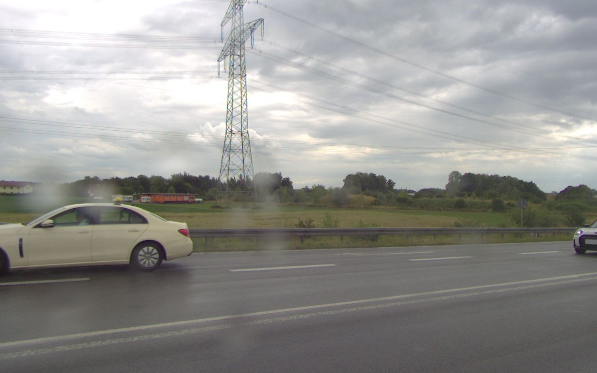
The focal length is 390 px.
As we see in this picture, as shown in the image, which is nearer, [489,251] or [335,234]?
[489,251]

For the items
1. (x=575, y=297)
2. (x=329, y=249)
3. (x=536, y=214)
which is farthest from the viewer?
(x=536, y=214)

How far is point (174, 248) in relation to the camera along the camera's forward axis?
8.84m

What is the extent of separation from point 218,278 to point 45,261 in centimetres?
367

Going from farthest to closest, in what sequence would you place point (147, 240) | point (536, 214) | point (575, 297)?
point (536, 214)
point (147, 240)
point (575, 297)

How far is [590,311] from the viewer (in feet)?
19.7

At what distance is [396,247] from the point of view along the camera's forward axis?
49.3 feet

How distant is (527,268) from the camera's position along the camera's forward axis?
10.2 m

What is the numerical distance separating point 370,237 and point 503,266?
281 inches

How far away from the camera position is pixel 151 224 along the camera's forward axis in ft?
28.3

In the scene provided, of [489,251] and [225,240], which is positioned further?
[489,251]

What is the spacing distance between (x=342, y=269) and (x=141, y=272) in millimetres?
4554

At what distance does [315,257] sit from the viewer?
1095 centimetres

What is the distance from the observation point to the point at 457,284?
7.71 m

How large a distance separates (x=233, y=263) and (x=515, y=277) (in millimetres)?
6395

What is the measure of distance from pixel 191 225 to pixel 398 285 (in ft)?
15.7

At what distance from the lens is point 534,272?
31.8ft

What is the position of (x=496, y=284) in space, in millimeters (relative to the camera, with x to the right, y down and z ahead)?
(3951, 1893, 7961)

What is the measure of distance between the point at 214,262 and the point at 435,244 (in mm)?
10645

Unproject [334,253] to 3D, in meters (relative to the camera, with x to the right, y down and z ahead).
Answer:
(1.11, 2.03, 12.41)

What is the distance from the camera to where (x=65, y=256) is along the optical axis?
767cm

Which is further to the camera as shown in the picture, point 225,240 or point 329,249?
point 329,249

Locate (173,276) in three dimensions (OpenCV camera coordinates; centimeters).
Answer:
(-286, 198, 877)
